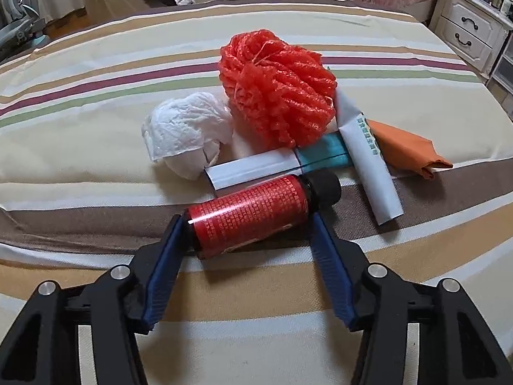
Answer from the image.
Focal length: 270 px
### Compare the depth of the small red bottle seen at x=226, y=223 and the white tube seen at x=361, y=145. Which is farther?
The white tube

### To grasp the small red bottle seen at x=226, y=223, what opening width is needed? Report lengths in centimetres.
2.2 cm

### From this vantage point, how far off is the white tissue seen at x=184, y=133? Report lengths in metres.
0.120 m

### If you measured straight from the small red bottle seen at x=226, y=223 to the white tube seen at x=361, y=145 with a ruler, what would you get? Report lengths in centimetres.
8.1 cm

